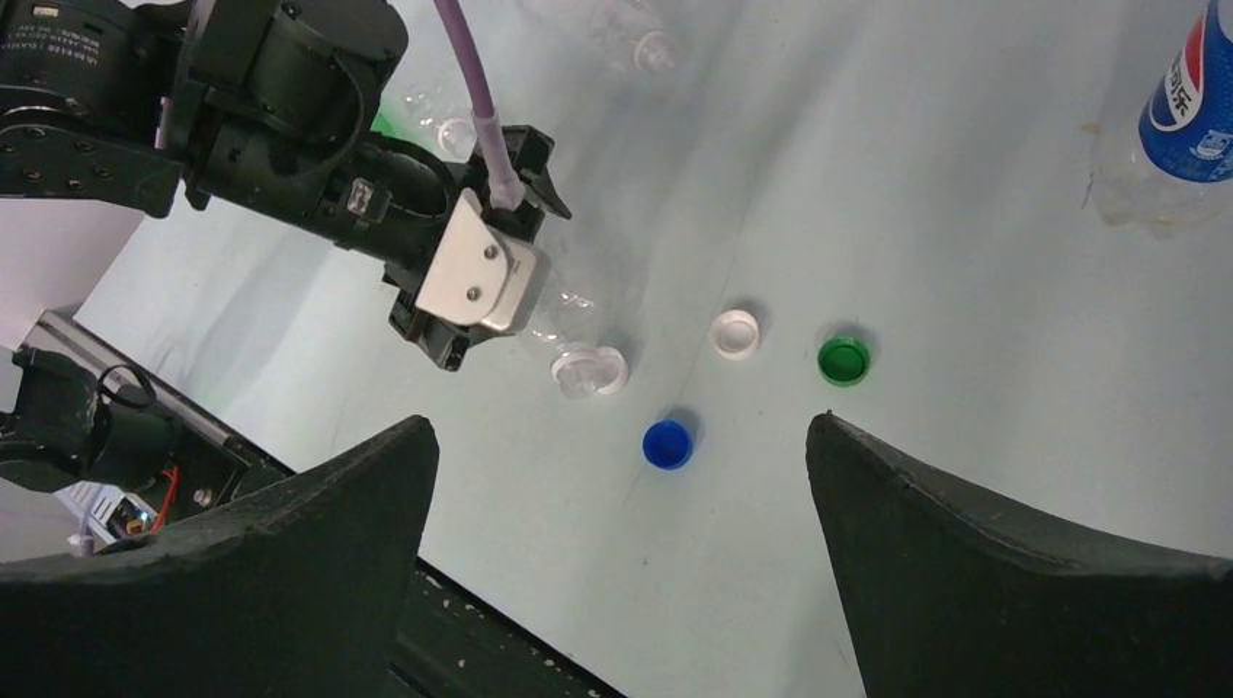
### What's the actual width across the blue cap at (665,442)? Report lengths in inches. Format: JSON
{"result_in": 1.2}

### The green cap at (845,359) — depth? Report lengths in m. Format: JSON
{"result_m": 0.382}

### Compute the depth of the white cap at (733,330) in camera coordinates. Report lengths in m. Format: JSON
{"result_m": 0.413}

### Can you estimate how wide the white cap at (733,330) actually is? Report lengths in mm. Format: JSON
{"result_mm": 31}

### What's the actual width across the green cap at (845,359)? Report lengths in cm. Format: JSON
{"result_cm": 3.1}

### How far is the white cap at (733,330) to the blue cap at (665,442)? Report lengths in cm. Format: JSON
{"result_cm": 8.6}

